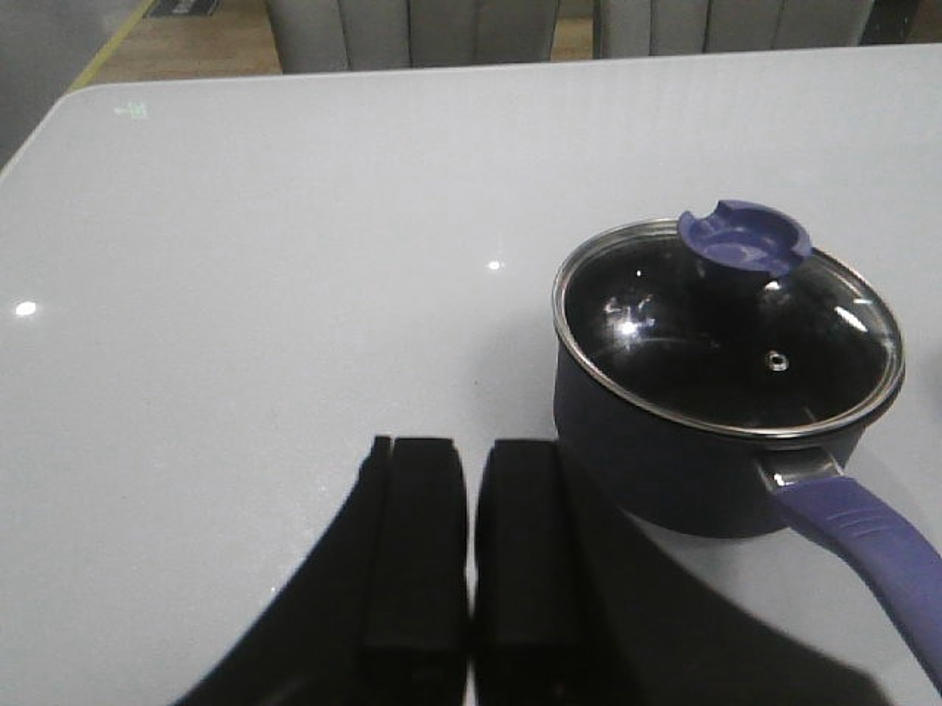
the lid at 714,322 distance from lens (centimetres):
35.1
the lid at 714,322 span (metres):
0.170
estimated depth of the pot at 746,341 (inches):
13.4
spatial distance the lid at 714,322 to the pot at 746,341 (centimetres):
1.8
